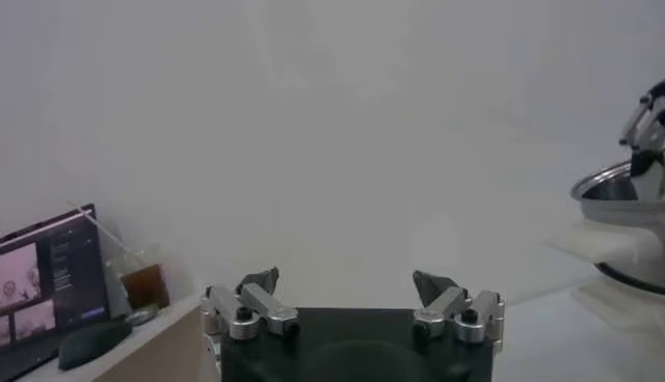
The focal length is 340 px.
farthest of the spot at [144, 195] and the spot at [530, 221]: the spot at [144, 195]
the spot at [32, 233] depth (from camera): 73.4cm
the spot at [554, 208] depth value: 60.8cm
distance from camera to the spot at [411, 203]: 64.0cm
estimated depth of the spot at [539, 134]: 60.1cm
